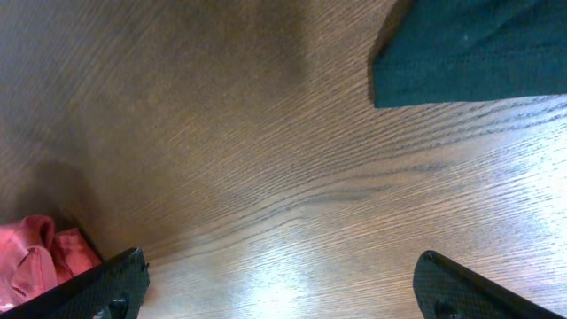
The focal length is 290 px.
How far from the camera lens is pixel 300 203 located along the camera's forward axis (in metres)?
0.212

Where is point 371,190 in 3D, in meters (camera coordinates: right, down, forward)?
(0.059, 0.021, 0.188)

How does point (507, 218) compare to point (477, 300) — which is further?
point (507, 218)

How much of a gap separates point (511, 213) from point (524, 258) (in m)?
0.034

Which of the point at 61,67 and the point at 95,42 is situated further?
the point at 61,67

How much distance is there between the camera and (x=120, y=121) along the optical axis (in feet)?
0.787

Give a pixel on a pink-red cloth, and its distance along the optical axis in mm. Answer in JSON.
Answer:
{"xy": [35, 258], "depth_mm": 291}

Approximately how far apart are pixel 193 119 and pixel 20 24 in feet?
0.550

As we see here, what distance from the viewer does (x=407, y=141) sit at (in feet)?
0.546

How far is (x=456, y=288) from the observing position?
0.074 meters

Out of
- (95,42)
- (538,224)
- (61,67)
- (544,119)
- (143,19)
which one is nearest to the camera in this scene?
(544,119)

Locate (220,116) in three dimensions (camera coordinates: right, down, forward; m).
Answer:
(-0.043, -0.030, 0.203)

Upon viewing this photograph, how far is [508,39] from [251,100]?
0.452 feet

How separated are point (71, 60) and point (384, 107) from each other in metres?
0.242

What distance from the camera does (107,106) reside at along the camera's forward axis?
0.237 metres

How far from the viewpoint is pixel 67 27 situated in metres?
0.216

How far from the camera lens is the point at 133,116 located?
0.763ft

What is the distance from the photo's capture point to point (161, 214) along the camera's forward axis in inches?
10.82
